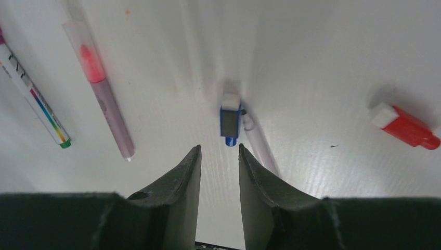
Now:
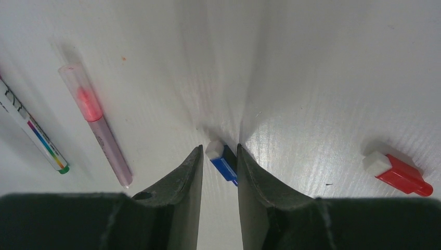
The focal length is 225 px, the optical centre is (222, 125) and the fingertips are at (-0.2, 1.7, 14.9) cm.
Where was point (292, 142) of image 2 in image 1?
[295, 97]
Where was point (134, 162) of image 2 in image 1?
[136, 133]
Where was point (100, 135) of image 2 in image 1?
[102, 99]
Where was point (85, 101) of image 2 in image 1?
[88, 61]
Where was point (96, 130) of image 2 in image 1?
[99, 93]
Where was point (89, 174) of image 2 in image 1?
[90, 147]
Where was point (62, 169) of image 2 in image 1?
[64, 143]
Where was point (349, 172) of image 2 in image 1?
[355, 129]
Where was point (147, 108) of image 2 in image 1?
[150, 67]
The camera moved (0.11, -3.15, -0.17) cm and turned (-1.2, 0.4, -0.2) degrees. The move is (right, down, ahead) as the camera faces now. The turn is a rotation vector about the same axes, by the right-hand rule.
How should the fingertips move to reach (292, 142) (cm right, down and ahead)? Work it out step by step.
Same point in image 1: (295, 97)
Lens distortion: small
Corrected for the turn = (295, 97) rotated by (1.2, -0.4, 0.2) degrees = (294, 93)
Shift in y = 93 - 142 = -49 px
Pixels from centre = 93 - 125 = -32 px
Depth = (focal length * move down - pixels from centre * move ahead) / shift = (225 * (-3.15) - (-32) * (-0.17)) / (-49) = (-708.75 - 5.44) / (-49) = -714.19 / (-49) = 14.6 cm
Right of the camera = (x - centre x) * depth / focal length = (292 - 222) * 14.6 / 225 = 4.5 cm
Down from the camera = (y - centre y) * depth / focal length = (142 - 125) * 14.6 / 225 = 1.1 cm
Offset = (right, down, depth) - fingertips = (4.5, 1.1, 14.6) - (-0.2, 1.7, 14.9) = (4.7, -0.6, -0.3) cm
Would the fingertips close on that exact spot? maybe
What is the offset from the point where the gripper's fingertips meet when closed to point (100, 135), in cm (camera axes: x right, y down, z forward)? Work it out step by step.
Same point in image 1: (102, 99)
Lens distortion: small
Corrected for the turn = (102, 99) rotated by (1.2, -0.4, 0.2) degrees = (100, 94)
Shift in y = 94 - 135 = -41 px
Pixels from centre = 94 - 125 = -31 px
Depth = (focal length * move down - pixels from centre * move ahead) / shift = (225 * (-3.15) - (-31) * (-0.17)) / (-41) = (-708.75 - 5.27) / (-41) = -714.02 / (-41) = 17.4 cm
Right of the camera = (x - centre x) * depth / focal length = (100 - 222) * 17.4 / 225 = -9.4 cm
Down from the camera = (y - centre y) * depth / focal length = (135 - 125) * 17.4 / 225 = 0.8 cm
Offset = (right, down, depth) - fingertips = (-9.4, 0.8, 17.4) - (-0.2, 1.7, 14.9) = (-9.2, -0.9, 2.5) cm
Would the fingertips close on that exact spot? no
